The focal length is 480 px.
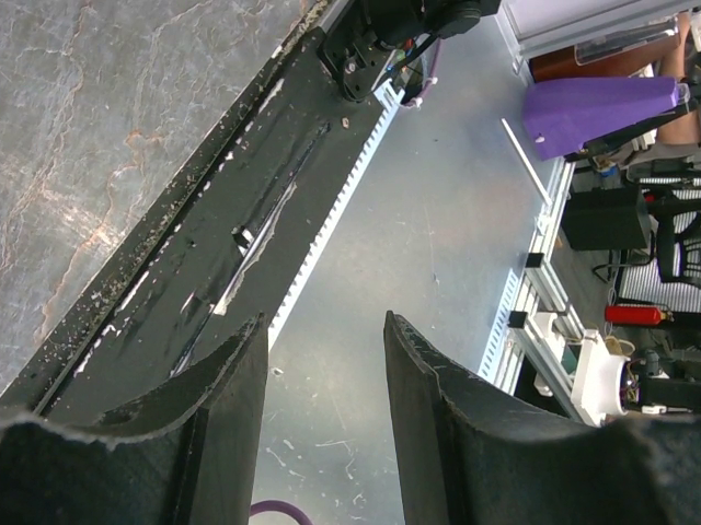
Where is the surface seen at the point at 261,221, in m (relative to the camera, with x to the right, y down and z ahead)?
(-0.076, -0.035, 0.398)

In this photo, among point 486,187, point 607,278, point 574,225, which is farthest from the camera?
point 607,278

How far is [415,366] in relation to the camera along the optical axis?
9.8 centimetres

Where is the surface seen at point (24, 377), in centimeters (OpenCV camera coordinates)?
(-19.4, 6.9, 27.2)

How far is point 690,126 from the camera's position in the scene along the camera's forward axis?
4.185 feet

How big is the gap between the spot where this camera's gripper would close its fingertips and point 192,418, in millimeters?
80

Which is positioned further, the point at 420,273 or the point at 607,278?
the point at 607,278

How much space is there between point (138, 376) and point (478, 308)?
0.476 m

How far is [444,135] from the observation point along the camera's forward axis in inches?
23.97

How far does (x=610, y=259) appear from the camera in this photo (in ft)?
12.735

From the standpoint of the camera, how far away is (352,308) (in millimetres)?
479

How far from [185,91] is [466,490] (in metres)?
0.357

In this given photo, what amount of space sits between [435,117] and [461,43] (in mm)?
132

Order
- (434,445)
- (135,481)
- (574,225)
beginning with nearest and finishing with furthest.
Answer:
(135,481) < (434,445) < (574,225)

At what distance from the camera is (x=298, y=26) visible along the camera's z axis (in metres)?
0.435

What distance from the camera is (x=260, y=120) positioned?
0.399m

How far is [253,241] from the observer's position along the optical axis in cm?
39.1

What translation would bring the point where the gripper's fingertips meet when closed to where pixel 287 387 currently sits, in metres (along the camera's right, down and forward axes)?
(-0.048, 0.092, 0.267)

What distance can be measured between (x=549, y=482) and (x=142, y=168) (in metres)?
0.336

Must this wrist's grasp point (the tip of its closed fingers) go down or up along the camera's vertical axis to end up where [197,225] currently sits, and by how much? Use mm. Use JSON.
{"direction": "up", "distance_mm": 47}

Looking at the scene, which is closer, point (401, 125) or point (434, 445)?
point (434, 445)

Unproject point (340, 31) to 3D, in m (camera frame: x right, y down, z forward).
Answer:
(-0.010, -0.224, 0.459)

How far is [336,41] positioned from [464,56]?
265mm

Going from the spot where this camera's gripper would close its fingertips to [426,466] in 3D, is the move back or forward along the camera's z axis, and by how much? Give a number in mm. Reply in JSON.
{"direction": "back", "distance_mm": 65}

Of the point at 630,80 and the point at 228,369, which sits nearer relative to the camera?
the point at 228,369

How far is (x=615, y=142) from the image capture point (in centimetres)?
78.8

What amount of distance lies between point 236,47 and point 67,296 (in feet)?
0.768
